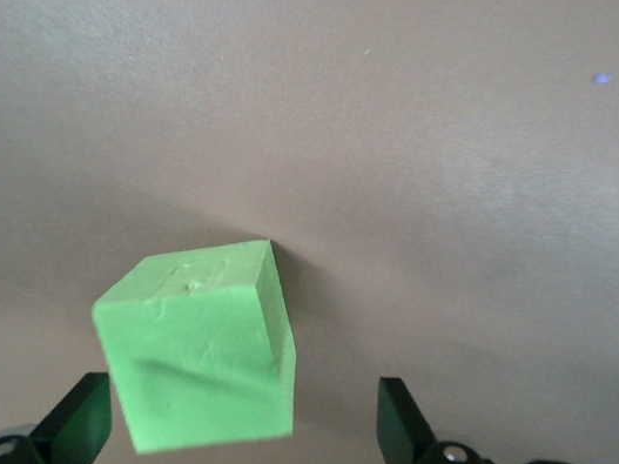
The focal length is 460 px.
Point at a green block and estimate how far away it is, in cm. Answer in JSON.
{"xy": [193, 328], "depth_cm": 15.7}
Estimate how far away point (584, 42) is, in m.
0.182
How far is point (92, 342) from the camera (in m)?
0.227
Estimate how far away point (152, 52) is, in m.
0.194
